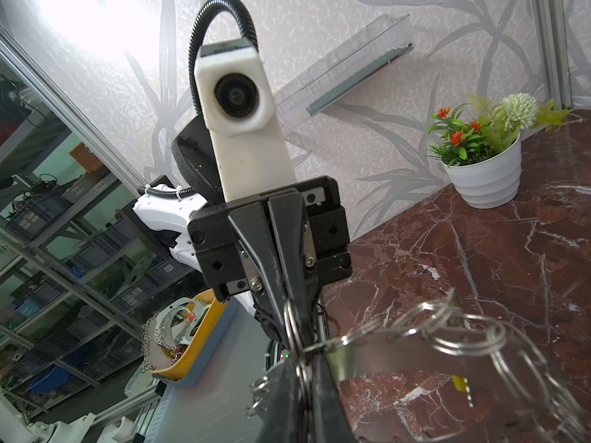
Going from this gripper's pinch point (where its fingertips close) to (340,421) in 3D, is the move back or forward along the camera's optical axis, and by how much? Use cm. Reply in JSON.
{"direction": "back", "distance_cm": 3.2}

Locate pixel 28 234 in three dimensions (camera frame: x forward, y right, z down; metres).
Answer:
(2.060, -2.140, 0.098)

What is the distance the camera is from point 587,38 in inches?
19.93

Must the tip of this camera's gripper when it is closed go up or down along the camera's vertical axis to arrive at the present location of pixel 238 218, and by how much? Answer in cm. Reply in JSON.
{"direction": "up", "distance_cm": 5.3}

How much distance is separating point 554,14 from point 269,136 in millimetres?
776

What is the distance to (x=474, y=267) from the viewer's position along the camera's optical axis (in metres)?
0.429

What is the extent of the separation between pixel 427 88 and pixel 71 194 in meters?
2.500

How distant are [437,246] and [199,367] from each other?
2.087 ft

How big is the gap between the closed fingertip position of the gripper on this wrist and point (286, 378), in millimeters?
18

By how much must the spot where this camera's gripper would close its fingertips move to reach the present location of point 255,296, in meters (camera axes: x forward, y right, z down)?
(0.063, -0.026, -0.007)

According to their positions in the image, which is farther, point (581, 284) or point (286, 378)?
point (581, 284)

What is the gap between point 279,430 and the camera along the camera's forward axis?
60 mm

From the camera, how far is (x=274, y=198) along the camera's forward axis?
0.489 feet

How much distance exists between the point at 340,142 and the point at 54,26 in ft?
2.258

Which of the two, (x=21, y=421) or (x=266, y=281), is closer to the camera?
(x=266, y=281)

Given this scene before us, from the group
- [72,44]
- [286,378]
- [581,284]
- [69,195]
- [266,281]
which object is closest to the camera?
[286,378]

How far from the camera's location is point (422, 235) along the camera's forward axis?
21.98 inches

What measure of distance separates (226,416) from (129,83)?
0.736 metres

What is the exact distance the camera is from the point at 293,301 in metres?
0.100

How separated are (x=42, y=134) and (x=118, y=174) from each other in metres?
1.959

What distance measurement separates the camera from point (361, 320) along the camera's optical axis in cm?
48.9

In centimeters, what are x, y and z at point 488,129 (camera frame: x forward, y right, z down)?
(44.6, 35.1, -15.8)

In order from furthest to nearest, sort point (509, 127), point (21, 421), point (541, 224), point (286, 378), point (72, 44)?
1. point (21, 421)
2. point (72, 44)
3. point (509, 127)
4. point (541, 224)
5. point (286, 378)

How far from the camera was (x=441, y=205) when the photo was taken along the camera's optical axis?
59.1 cm

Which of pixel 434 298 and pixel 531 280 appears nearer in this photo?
pixel 531 280

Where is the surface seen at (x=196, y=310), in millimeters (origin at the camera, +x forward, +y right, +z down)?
(804, -314, 267)

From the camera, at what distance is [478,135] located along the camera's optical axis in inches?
17.47
